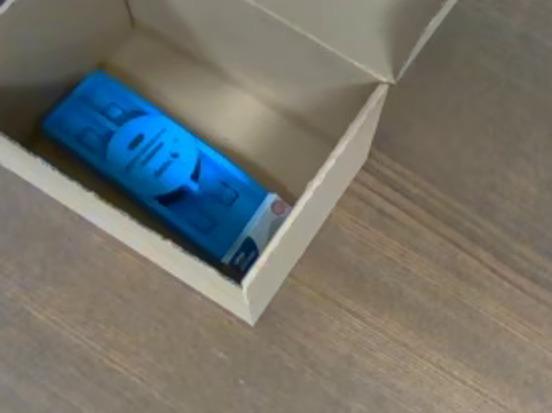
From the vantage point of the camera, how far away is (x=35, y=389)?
0.389 meters

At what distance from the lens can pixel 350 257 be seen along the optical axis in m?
0.414

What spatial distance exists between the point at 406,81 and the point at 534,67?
0.097 m

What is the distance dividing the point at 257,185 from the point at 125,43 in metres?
0.148

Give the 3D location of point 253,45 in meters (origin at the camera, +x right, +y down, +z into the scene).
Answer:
(-0.012, -0.096, 0.397)

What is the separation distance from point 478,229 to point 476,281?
3.6 cm

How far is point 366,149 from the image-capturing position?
408 millimetres

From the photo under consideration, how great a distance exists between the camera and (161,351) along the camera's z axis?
0.395m

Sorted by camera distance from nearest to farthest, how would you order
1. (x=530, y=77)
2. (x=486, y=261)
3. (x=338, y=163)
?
(x=338, y=163) < (x=486, y=261) < (x=530, y=77)

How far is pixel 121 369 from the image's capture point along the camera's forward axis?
39.2cm

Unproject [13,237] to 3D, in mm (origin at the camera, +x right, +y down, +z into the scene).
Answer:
(-160, 20, 420)

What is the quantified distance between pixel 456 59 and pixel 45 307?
32.1 centimetres

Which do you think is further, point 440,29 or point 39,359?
point 440,29

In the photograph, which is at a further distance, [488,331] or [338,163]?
[488,331]

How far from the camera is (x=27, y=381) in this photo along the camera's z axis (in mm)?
390

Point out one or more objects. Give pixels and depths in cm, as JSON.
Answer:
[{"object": "container", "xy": [314, 201], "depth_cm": 34.3}, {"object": "blue packet", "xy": [153, 169], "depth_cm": 40.5}]

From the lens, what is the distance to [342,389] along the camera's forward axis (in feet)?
1.266

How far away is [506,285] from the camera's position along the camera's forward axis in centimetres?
40.6
